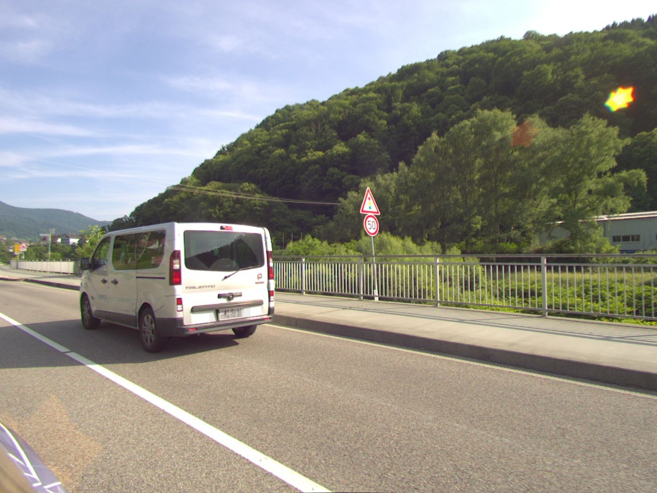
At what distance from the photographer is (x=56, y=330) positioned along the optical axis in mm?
8473

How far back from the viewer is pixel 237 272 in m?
5.21

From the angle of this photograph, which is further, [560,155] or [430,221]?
[430,221]

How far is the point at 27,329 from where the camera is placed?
861 cm

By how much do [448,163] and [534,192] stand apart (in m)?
15.2

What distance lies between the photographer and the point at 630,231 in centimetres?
6631

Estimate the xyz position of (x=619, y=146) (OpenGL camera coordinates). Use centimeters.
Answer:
(4278, 1429, -5867)

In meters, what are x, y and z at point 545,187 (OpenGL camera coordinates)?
(32.89, 8.73, -60.88)

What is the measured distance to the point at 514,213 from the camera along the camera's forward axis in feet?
203

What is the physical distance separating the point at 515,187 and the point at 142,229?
64997 mm

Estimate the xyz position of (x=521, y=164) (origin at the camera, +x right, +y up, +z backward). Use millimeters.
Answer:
(32211, 13211, -67115)

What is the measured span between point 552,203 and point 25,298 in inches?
2563

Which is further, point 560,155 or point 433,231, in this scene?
point 433,231

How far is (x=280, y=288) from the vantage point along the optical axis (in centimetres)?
567

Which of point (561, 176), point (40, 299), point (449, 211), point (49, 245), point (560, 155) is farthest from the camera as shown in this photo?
point (449, 211)

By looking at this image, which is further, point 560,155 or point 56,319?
point 560,155

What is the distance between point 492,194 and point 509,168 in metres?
4.89

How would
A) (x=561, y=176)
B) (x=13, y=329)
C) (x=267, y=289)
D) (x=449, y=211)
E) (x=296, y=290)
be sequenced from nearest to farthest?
(x=267, y=289), (x=296, y=290), (x=13, y=329), (x=561, y=176), (x=449, y=211)

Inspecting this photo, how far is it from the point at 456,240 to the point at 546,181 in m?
16.7

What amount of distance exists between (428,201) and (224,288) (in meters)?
71.0

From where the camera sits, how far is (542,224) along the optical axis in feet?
196

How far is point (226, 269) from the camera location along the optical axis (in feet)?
16.8

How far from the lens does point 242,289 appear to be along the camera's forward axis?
5.23 metres
